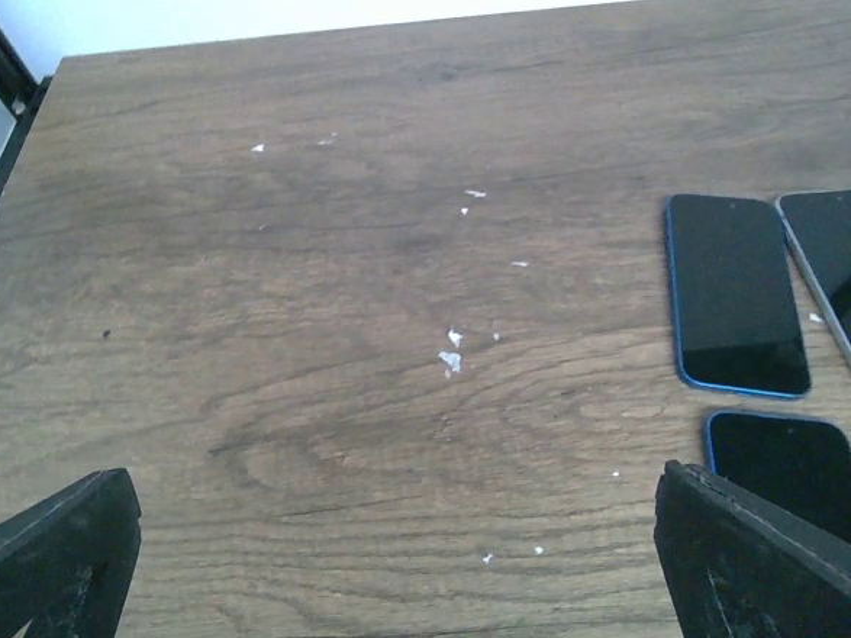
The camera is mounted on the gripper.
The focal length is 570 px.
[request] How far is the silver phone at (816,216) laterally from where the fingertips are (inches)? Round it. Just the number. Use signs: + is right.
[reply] 11
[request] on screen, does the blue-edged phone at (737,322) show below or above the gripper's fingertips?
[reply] above
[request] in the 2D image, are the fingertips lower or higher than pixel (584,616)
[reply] higher
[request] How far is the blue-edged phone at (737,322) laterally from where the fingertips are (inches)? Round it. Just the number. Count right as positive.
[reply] 8
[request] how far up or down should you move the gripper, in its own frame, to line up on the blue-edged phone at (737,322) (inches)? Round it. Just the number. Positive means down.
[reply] 3
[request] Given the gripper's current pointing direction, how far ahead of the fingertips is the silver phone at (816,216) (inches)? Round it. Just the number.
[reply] 12
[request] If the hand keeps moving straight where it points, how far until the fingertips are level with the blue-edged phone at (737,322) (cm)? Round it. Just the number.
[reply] 23
